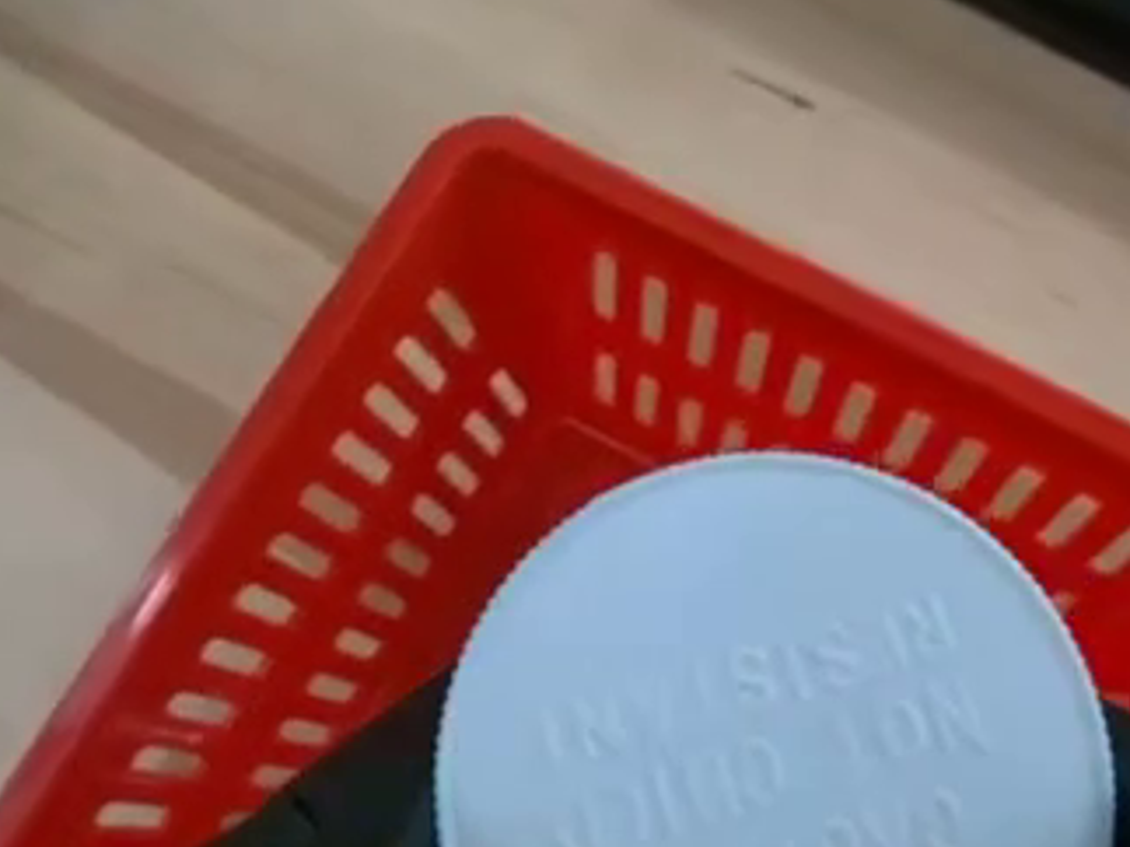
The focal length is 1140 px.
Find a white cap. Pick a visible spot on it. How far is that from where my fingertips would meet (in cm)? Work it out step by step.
Where the fingertips would meet: at (759, 681), depth ≈ 10.9 cm
White cap: at (778, 789), depth ≈ 7.3 cm
Forward = object depth - fingertip depth = 7.3 - 10.9 = -3.6 cm
Right of the fingertips ≈ -0.2 cm
Down from the fingertips ≈ 0.1 cm
Straight-line distance = sqrt(forward^2 + right^2 + down^2) = sqrt((-3.6)^2 + (-0.2)^2 + 0.1^2) = 3.6 cm
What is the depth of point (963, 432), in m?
0.13
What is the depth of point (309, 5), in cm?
20.1
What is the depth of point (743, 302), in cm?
12.6
